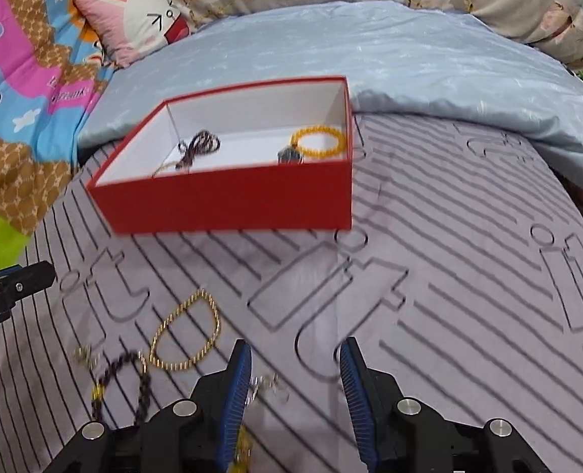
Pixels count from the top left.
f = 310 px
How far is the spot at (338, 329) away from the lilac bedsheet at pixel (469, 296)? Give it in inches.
3.7
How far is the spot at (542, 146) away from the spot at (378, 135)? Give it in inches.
10.5
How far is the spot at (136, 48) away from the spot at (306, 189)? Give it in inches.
35.4
